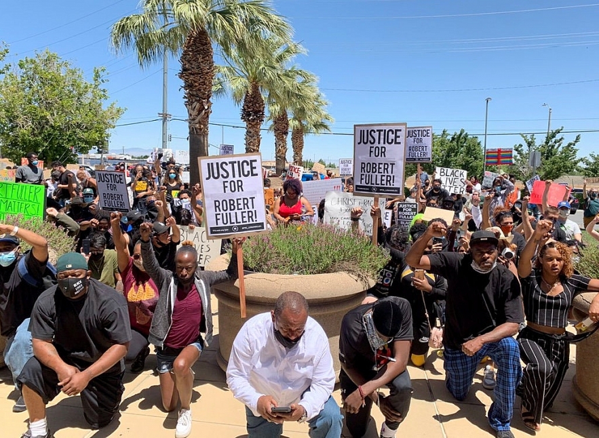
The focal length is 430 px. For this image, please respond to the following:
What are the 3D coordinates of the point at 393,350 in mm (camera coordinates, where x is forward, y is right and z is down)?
(3141, 693, 970)

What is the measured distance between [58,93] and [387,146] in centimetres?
2910

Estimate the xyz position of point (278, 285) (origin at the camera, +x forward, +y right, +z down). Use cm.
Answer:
(381, -19, 60)

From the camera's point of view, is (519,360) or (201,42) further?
(201,42)

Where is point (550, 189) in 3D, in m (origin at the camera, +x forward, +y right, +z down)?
(6.16, 3.62, -0.43)

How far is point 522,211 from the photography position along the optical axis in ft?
18.2

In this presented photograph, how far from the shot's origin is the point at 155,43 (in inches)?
530

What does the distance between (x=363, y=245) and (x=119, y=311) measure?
233 centimetres

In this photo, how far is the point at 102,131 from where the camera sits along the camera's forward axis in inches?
1200

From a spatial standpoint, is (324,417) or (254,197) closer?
(324,417)

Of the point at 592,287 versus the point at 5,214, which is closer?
the point at 592,287

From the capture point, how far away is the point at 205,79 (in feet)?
45.4

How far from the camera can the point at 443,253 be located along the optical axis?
3889 mm

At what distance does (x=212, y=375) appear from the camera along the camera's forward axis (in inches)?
176

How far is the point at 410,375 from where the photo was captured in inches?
181

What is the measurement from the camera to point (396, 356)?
10.1ft

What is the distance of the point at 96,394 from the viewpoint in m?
3.46

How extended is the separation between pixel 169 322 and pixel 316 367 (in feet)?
4.99

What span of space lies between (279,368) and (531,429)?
2436 mm

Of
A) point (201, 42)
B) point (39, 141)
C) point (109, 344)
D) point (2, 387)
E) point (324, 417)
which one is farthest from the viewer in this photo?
point (39, 141)

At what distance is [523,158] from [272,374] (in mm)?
40326

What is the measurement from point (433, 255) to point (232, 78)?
842 inches

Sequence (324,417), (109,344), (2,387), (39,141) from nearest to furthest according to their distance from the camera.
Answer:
(324,417)
(109,344)
(2,387)
(39,141)
